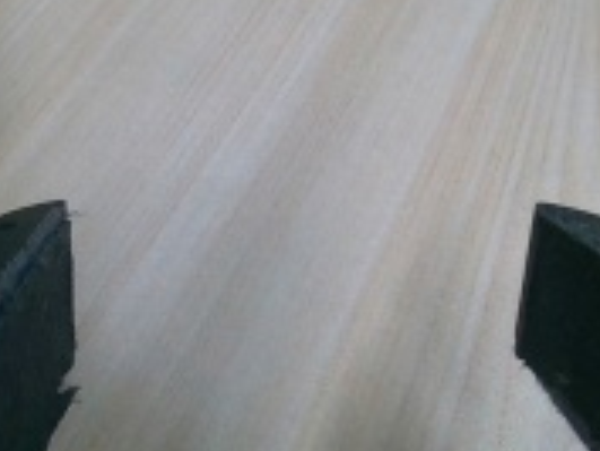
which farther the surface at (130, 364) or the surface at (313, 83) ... surface at (313, 83)
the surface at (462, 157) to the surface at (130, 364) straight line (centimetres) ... 8.3
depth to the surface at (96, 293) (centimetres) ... 14.2
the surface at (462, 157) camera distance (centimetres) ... 16.3
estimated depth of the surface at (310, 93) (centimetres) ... 17.1
